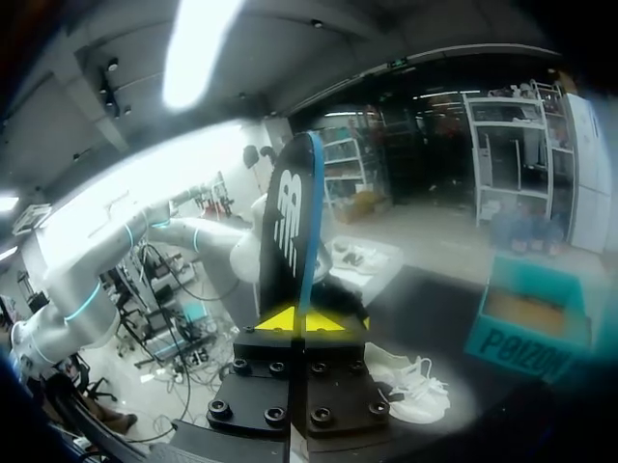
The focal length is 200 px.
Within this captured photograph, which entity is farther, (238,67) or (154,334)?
(238,67)

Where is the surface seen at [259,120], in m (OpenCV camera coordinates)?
(-1.120, -2.927, 4.593)

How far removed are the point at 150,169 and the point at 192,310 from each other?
10.420 ft

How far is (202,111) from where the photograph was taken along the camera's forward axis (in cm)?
367.5

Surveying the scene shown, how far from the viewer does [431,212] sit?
9.660 ft

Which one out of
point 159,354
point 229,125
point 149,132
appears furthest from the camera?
point 229,125

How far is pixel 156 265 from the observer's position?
2828 mm

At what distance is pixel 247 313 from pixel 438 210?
133.09 inches

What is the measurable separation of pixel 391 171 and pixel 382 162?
0.39 metres

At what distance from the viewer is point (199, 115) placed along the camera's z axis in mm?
3667

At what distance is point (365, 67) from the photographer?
2.62 meters

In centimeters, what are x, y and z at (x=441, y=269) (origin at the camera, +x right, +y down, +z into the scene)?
(143.6, 37.1, 173.0)

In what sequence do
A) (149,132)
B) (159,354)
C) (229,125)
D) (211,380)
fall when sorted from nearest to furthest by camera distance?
(211,380), (159,354), (149,132), (229,125)

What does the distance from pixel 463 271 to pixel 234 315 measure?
2.06 m

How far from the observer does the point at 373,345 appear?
427mm

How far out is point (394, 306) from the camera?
2.069 feet

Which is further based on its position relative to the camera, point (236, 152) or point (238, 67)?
point (236, 152)

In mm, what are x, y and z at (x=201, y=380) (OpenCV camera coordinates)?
(-843, 1223, 1212)

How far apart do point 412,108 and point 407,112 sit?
13.8 centimetres

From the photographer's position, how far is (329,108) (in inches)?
160.32

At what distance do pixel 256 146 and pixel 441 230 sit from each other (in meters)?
4.41

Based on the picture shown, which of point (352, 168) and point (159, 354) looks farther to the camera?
point (352, 168)

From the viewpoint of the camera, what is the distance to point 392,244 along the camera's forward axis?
248.1 cm
